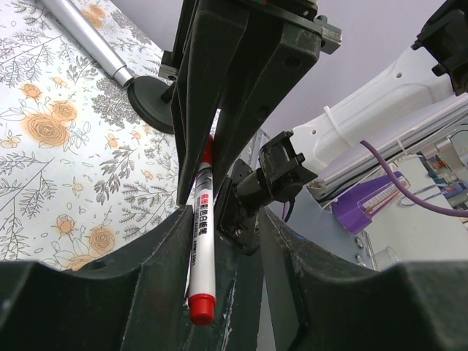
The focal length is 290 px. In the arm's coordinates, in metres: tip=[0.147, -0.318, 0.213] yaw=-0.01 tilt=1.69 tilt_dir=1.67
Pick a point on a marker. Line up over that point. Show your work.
Marker: pixel (202, 285)
Spot straight below the gripper: (76, 322)
Gap right in the picture ≈ -0.012 m (measured in the arm's xy plane; from this camera angle, the point appears right of the landing spot)
Gap up in the picture ≈ -0.045 m (measured in the arm's xy plane; from this camera angle, the point appears above the landing spot)
Picture right, in the arm's axes = (cos(yaw), sin(yaw)) = (cos(-0.01), sin(-0.01)) = (1.000, -0.010)
Picture up, in the arm's axes = (-sin(yaw), cos(yaw)) = (0.010, 1.000)
Move = gap right · picture right + gap up · picture up = -0.012 · (1.000, -0.010) + (-0.045) · (0.010, 1.000) = (-0.012, -0.045) m
Goal = tip + move = (0.147, -0.318) + (-0.012, -0.045) = (0.135, -0.363) m
Length of the move = √((-0.012)² + (-0.045)²) = 0.047 m
Lined up before the move (within 0.02 m)? 0.047 ≥ 0.02, so no
